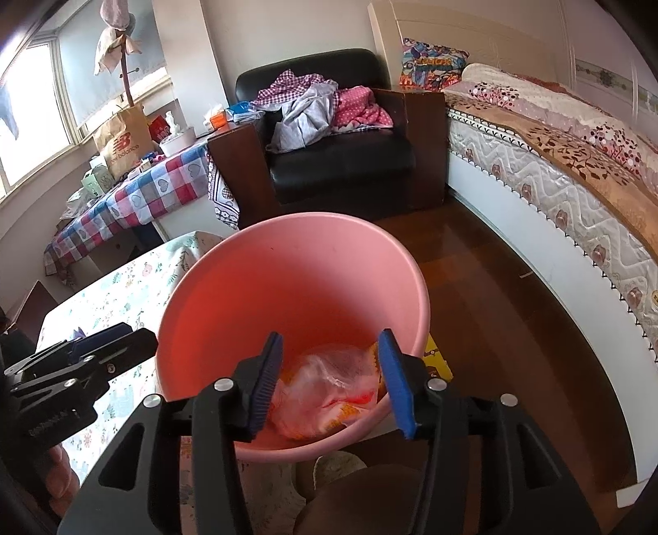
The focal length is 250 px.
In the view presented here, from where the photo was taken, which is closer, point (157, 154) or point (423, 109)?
point (423, 109)

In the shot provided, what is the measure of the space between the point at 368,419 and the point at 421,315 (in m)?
0.070

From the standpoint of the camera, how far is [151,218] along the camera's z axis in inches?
34.41

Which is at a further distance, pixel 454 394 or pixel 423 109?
pixel 423 109

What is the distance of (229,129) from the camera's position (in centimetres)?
73.7

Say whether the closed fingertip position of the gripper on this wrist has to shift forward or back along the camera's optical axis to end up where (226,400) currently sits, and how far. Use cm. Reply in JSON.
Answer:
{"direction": "back", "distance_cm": 5.9}

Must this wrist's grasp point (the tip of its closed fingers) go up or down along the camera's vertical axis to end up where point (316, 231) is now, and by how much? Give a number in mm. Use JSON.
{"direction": "up", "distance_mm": 77}

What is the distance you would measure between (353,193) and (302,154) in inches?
9.92

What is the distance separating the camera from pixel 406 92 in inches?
29.19

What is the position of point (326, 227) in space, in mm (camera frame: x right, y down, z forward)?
(-4, -44, 251)

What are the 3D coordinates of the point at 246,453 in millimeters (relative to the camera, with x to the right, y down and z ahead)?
(-45, 98, 105)

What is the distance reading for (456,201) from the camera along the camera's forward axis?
110.7cm

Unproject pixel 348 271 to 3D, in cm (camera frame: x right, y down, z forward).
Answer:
(1.9, 0.1, 26.8)

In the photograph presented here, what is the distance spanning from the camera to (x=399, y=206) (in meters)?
1.049

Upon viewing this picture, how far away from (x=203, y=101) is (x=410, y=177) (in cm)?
119.8

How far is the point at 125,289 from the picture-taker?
307mm

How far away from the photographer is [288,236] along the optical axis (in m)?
0.266

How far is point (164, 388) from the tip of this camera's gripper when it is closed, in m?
0.134

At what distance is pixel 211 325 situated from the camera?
240 millimetres

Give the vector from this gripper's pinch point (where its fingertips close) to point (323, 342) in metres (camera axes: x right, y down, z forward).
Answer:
(-0.011, 0.057, 0.196)

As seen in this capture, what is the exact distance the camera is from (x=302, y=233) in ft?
0.862

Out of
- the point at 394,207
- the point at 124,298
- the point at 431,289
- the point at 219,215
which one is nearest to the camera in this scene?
the point at 124,298

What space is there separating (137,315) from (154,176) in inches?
31.45

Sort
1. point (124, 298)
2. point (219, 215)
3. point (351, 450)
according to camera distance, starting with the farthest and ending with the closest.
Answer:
point (219, 215), point (351, 450), point (124, 298)

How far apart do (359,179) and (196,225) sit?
72.6cm

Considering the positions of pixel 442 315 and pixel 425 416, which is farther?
pixel 442 315

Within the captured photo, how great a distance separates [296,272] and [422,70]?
4.597 ft
